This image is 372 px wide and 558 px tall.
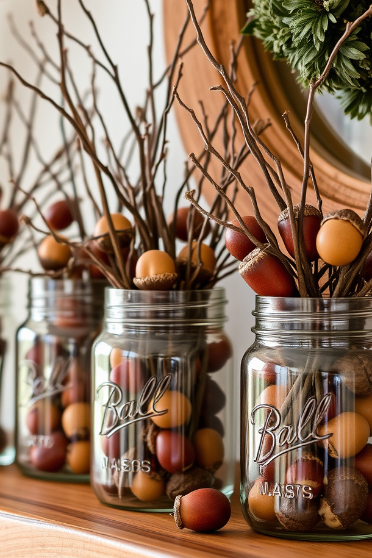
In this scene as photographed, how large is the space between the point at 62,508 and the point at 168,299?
0.51 ft

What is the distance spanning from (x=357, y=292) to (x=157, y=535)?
7.3 inches

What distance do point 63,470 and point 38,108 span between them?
0.44 m

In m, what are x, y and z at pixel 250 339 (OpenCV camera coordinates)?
(0.05, 0.05, 0.74)

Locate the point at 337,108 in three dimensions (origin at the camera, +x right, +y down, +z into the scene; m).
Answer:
(0.12, -0.13, 0.69)

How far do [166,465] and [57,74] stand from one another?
19.9 inches

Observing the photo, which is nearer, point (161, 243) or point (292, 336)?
point (292, 336)

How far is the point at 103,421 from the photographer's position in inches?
23.4

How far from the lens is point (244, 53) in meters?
0.73

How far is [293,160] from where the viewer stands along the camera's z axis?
0.69 m

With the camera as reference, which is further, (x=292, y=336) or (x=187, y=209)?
(x=187, y=209)

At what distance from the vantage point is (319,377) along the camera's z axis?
50 cm

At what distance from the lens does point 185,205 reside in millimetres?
799

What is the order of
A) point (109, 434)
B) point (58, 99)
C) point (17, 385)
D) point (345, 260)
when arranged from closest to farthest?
point (345, 260), point (109, 434), point (17, 385), point (58, 99)

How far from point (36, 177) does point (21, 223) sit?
11 centimetres

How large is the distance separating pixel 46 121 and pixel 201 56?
0.83ft

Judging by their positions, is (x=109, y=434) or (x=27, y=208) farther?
(x=27, y=208)

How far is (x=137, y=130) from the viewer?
0.63 meters

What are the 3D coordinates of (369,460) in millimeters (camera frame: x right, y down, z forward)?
(104, 102, 496)

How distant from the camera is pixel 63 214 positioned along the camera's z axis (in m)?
0.74

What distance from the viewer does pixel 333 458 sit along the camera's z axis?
1.61 ft

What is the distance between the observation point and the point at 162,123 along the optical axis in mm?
623

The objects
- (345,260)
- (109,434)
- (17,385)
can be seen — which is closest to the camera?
(345,260)
